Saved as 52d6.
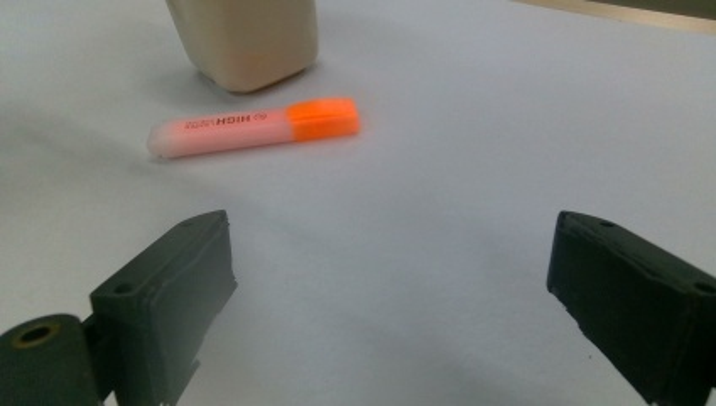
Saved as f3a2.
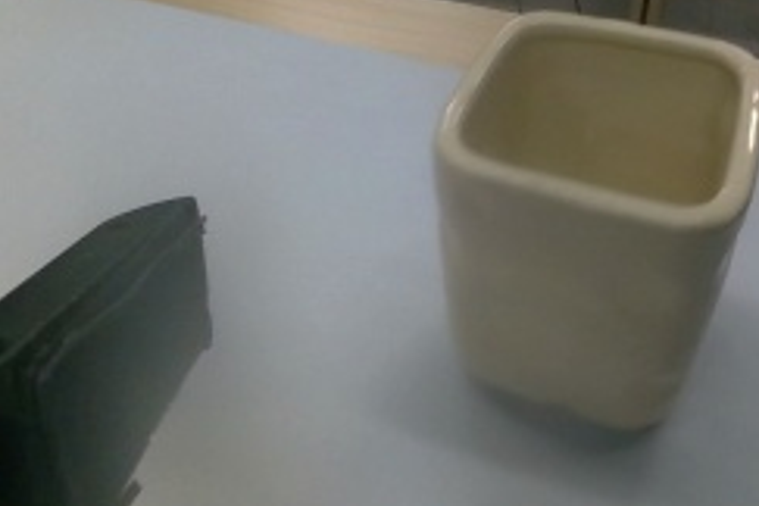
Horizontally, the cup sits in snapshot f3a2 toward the right.
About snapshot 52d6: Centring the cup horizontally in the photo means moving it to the right.
